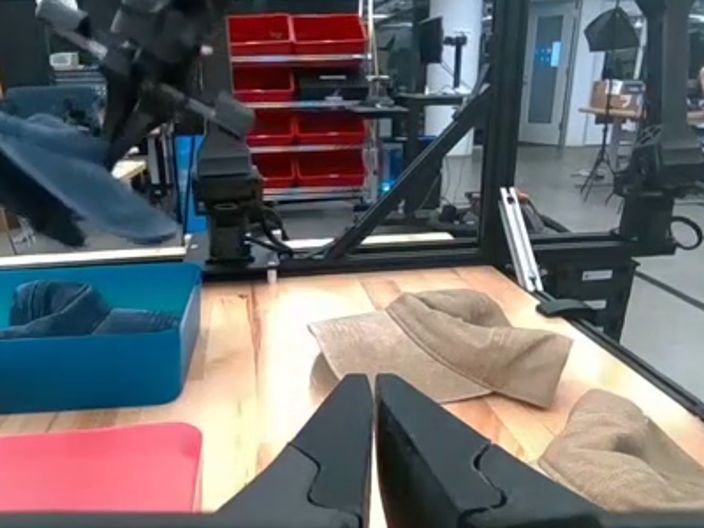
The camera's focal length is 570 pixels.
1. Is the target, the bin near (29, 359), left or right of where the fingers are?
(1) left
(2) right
1
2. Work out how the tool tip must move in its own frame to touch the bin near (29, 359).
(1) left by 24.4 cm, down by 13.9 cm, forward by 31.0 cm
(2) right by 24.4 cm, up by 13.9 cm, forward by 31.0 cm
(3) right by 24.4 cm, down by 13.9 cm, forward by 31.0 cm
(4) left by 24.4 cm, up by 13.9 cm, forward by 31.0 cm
1
